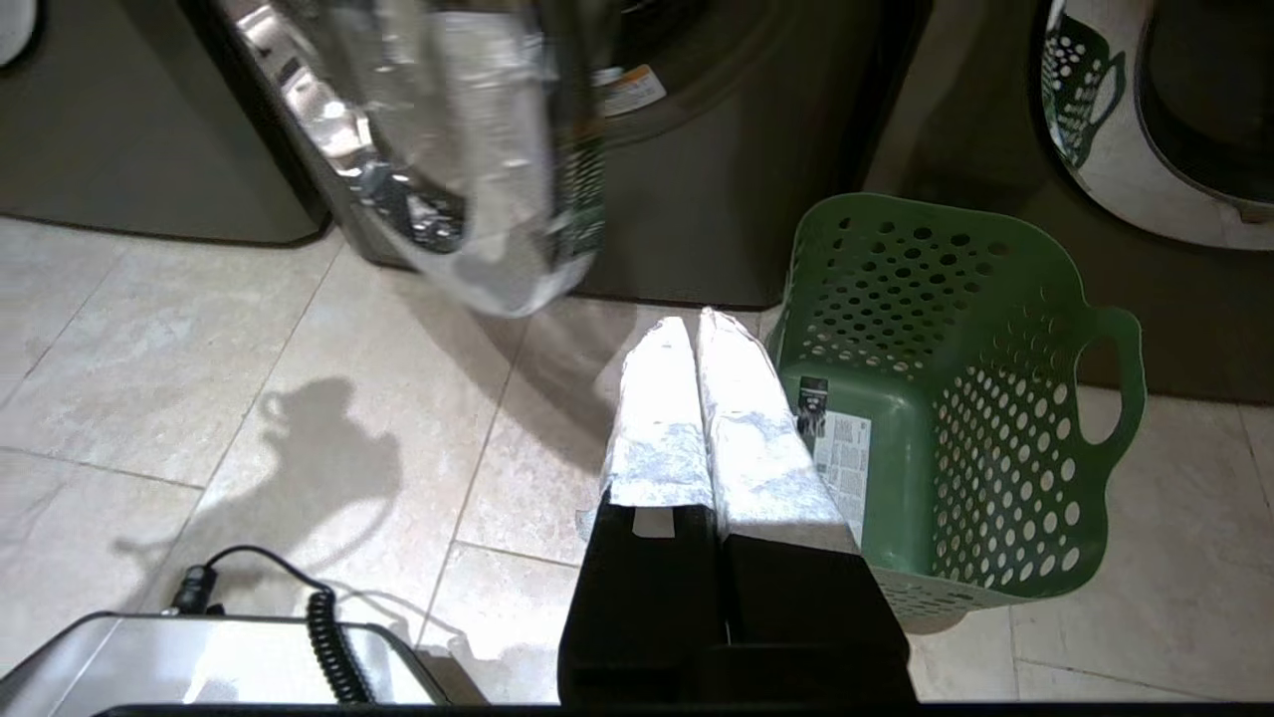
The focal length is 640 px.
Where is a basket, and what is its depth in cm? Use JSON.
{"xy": [955, 397], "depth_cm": 81.5}
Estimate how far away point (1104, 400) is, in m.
0.90
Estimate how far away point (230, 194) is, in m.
0.93
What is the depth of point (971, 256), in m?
0.69
